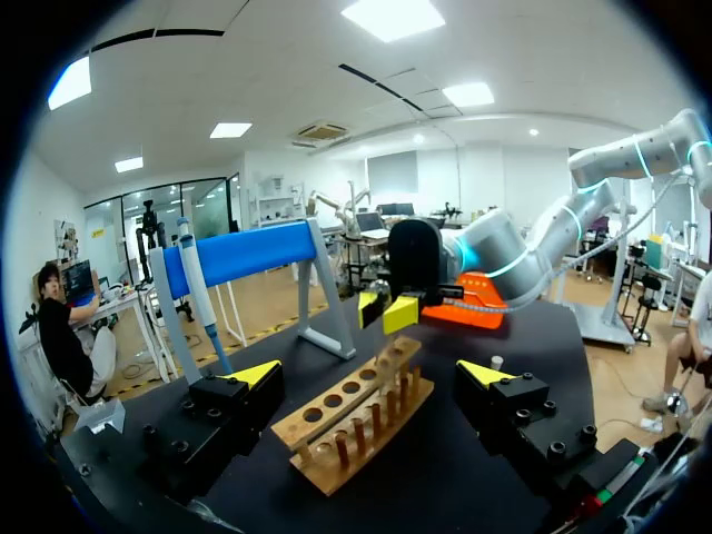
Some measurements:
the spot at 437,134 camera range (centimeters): 379
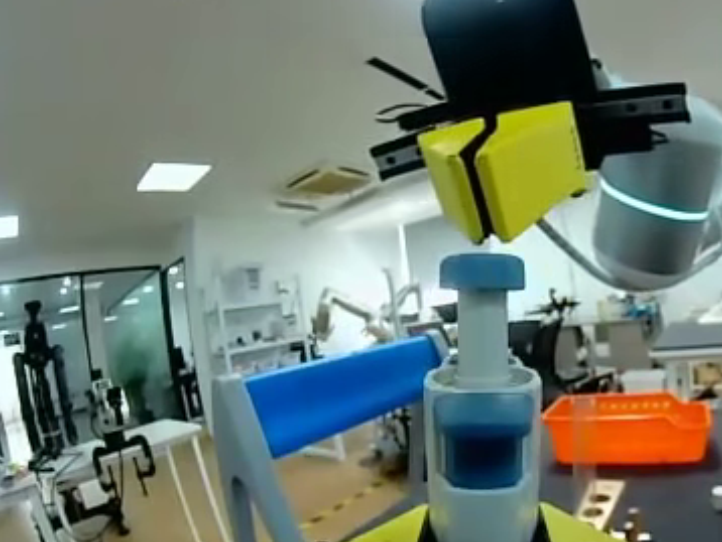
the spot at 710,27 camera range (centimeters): 168
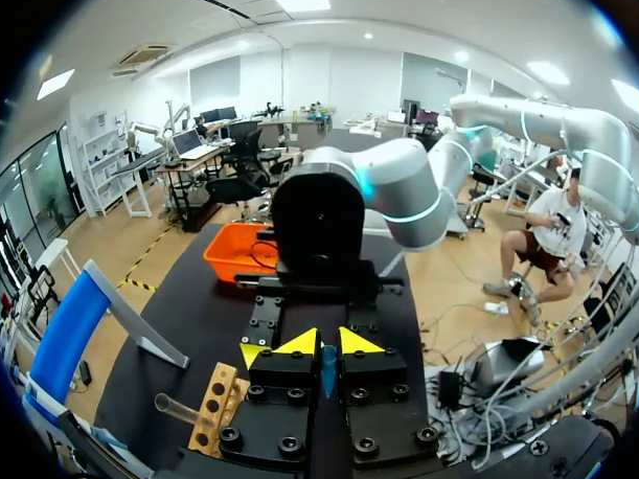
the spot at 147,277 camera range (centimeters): 152
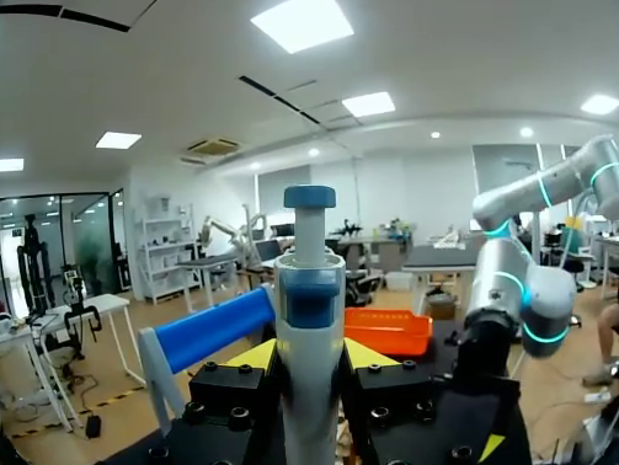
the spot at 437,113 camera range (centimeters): 332
